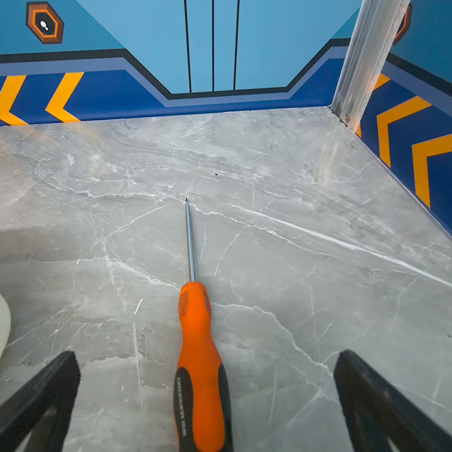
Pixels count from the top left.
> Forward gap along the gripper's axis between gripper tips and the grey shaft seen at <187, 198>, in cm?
Around 18.7 centimeters forward.
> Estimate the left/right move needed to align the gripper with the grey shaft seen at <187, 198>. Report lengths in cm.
About 2.9 centimeters to the left, I think.
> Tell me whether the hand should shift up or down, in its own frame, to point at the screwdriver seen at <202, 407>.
The gripper should go down.
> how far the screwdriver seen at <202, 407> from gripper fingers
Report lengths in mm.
Approximately 44 millimeters.
